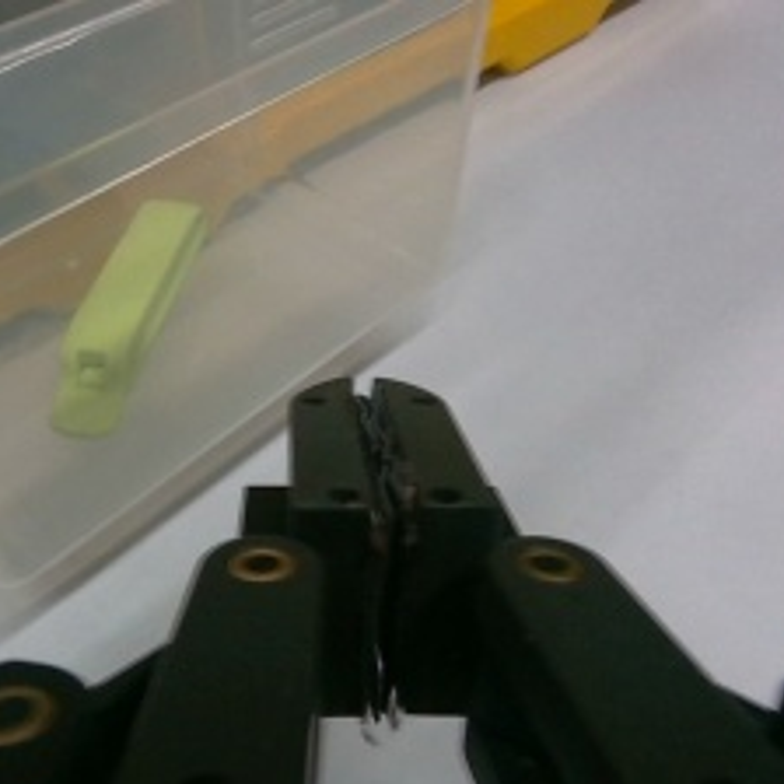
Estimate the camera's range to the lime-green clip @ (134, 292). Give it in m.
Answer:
0.105 metres
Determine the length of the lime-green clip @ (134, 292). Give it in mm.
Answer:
36 millimetres
